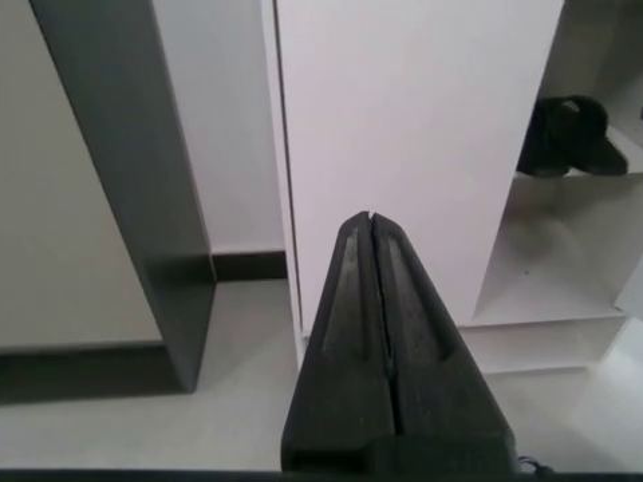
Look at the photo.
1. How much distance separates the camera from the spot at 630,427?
62.4 cm
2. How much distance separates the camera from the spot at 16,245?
49.0 cm
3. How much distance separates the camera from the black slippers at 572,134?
55.8 cm
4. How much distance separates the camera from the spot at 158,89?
60.7 cm
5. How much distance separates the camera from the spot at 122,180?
48.8 cm
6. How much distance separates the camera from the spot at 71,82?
40.2 cm
